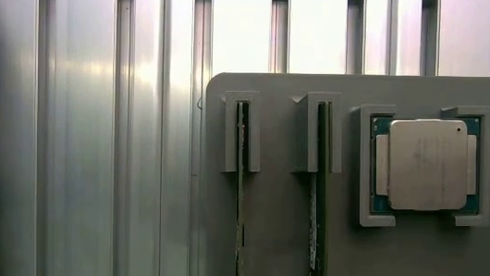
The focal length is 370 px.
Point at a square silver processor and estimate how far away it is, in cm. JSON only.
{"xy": [427, 151], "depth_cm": 17.0}
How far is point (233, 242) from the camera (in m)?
0.18
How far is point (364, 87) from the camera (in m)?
0.18
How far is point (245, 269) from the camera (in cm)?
18.3
